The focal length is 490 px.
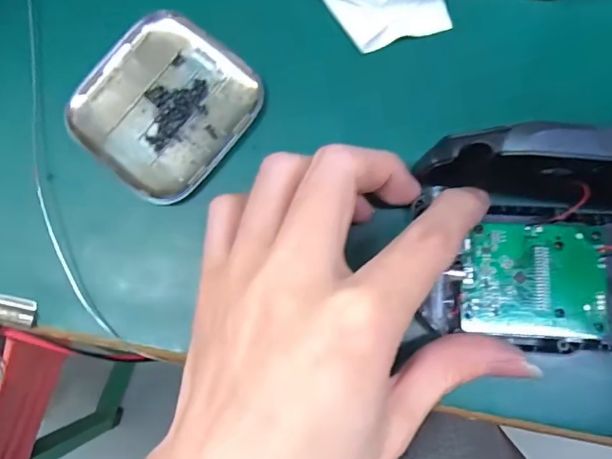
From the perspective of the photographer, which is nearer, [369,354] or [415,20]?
[369,354]

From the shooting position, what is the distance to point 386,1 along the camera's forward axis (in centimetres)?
21.9

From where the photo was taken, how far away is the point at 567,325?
0.631 feet

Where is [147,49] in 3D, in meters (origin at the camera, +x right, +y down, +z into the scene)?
(-0.070, -0.079, 0.217)

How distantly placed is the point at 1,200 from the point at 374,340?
215 millimetres

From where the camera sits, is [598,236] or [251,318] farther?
[598,236]

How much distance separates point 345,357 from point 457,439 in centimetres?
29.2

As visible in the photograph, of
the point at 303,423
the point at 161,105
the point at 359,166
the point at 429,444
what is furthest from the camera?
the point at 429,444

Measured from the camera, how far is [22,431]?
45.5 cm

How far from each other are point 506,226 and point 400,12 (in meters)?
0.104

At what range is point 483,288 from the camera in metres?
0.194

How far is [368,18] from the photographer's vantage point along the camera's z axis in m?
0.219

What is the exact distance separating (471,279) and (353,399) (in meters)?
0.085

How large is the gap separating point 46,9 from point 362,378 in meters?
0.216

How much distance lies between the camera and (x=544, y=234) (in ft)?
0.652

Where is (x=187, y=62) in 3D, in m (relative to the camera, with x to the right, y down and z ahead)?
(-0.053, -0.074, 0.221)

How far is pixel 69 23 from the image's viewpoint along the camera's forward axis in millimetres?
228

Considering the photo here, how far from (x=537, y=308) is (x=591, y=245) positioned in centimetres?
3.3

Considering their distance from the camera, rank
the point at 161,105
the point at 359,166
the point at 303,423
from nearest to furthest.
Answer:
1. the point at 303,423
2. the point at 359,166
3. the point at 161,105

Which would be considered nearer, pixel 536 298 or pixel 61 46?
pixel 536 298

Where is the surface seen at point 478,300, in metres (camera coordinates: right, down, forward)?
(0.067, 0.028, 0.194)

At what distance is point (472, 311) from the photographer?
19.3cm

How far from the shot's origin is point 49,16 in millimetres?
226
